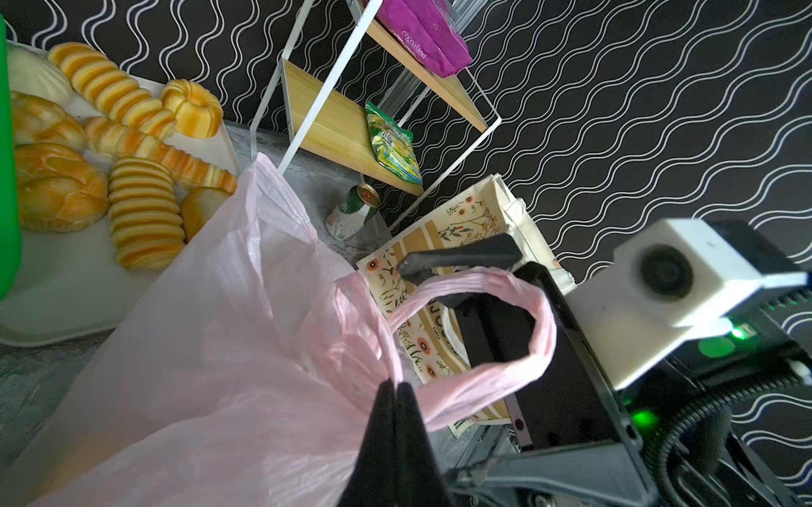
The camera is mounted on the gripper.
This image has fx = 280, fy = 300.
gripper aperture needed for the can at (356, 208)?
Approximately 0.060 meters
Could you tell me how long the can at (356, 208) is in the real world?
Approximately 0.121 meters
